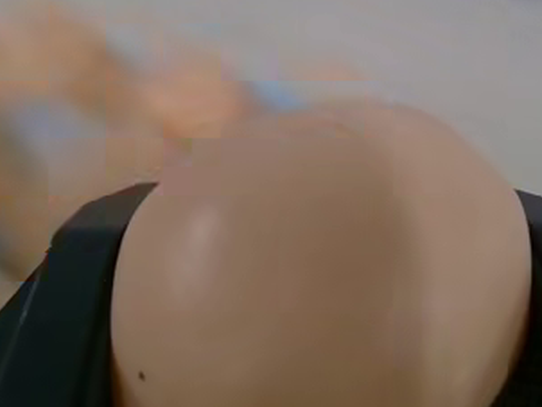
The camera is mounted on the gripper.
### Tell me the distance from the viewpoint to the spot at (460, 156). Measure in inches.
around 3 in

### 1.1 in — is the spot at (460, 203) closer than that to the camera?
no

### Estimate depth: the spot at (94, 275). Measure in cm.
around 7 cm

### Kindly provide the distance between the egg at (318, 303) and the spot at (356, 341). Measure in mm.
around 5 mm

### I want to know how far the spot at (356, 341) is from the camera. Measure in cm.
around 6 cm

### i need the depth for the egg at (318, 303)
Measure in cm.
around 6 cm

